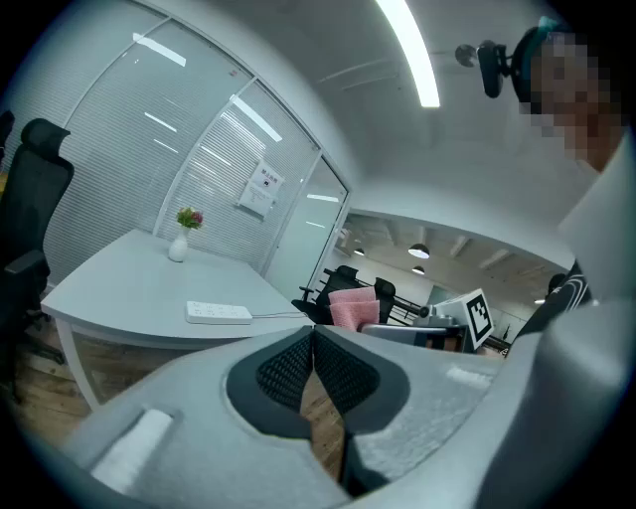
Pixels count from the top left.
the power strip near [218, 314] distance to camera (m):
0.424
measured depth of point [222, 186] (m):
1.136
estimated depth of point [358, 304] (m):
0.167
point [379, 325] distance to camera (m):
0.153
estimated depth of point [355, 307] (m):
0.166
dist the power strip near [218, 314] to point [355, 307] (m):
0.477
